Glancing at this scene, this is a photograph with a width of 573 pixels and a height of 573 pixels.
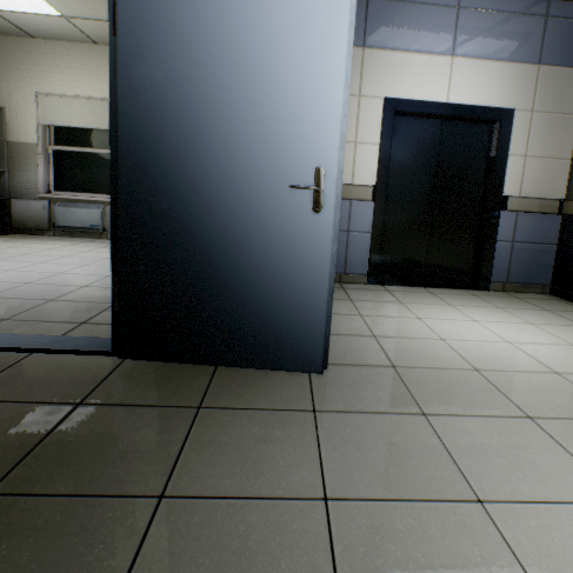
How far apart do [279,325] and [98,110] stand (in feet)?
21.0

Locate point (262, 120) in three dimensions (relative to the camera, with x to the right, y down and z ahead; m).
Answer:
(-0.11, -0.79, 1.74)

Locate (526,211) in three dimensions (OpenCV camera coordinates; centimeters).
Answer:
(283, -89, 418)

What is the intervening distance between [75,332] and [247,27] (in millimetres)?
2044

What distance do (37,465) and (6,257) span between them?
4.45 meters

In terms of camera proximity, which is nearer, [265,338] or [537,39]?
[265,338]

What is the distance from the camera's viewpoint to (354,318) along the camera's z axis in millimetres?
3083

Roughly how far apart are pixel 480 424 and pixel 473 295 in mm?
2819

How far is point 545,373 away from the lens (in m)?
2.19

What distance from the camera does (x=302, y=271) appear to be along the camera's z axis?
1.89 m

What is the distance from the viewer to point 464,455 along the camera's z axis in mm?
1441

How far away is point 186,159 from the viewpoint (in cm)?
182

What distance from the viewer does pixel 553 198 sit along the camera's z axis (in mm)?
4194

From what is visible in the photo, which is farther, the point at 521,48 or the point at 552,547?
the point at 521,48

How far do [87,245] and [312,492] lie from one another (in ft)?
19.8

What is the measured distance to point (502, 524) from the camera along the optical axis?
114 centimetres

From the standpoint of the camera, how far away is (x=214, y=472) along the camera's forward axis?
1326mm

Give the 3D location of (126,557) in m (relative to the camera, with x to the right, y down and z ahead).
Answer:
(-0.39, 0.67, 1.03)

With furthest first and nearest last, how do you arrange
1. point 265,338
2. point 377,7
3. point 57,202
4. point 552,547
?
1. point 57,202
2. point 377,7
3. point 265,338
4. point 552,547

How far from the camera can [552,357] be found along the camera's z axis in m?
2.45

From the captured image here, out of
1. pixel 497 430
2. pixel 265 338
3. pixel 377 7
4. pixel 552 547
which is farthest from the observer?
pixel 377 7

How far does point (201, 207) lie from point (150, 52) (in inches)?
29.5
